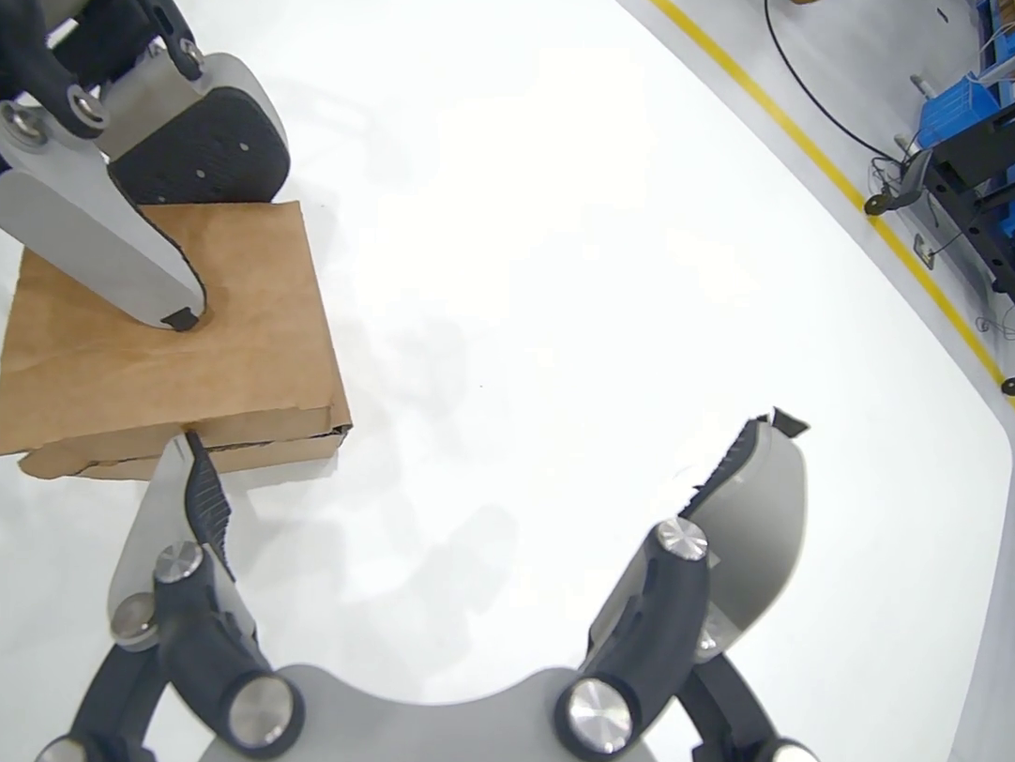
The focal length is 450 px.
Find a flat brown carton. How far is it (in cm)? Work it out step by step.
Location: (173, 369)
Endpoints: (1, 357), (328, 326)
Span in pixels = √((328 - 1)² + (357 - 326)²) = 328 px
True span ≈ 8.5 cm
Distance = focal length × true span / span in pixels = 450 × 8.5 / 328 = 11.7 cm
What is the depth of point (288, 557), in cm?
20.9
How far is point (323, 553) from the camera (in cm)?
21.4
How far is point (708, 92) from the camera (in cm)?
34.6
